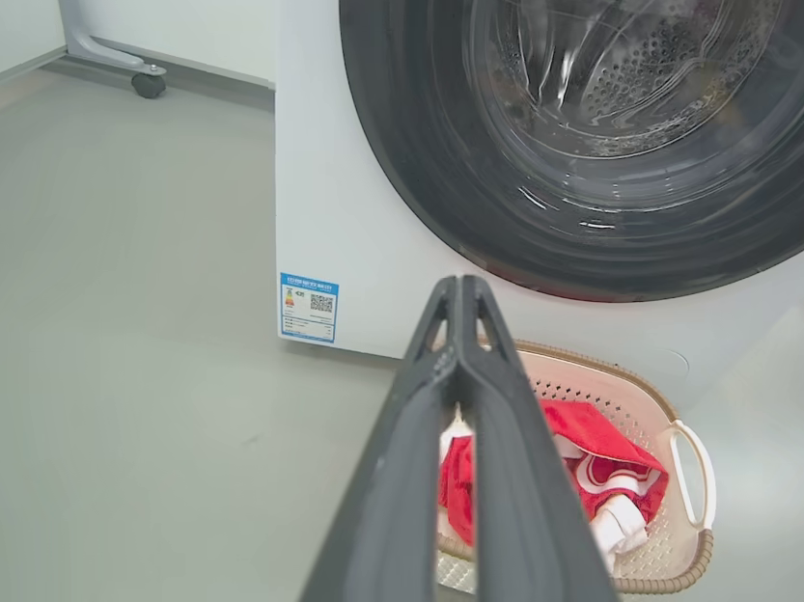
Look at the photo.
- Which way across the photo must the blue-edged label be dragged so that it reaches the white side handle? Answer right or left.
- Right
- Taking the blue-edged label as the reference point, is the laundry basket @ [661, 566] to the right or to the left in the picture?
- Right
- If the blue-edged label were picked up and set down at the washing machine @ [614, 96], which way would it have moved across the image: left or right?
- Right
- If the robot picked up the white side handle and carried it over to the blue-edged label, would it move up or down in the image?
- Up
- To bring the laundry basket @ [661, 566] over to the blue-edged label, does the robot need to move it down or up in the image?
- Up
- Is the blue-edged label narrow enough to fit between gripper fingers opened all the way to 4 cm? Write 1 for yes and 0 for no.
- 0
